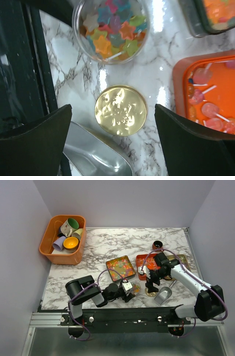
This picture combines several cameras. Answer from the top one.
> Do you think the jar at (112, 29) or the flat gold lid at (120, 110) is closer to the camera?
jar
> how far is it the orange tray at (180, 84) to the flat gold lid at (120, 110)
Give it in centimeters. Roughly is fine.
10
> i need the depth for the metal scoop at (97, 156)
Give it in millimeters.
267
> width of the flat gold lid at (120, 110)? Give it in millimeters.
82
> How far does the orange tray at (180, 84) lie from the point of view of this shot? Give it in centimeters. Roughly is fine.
17
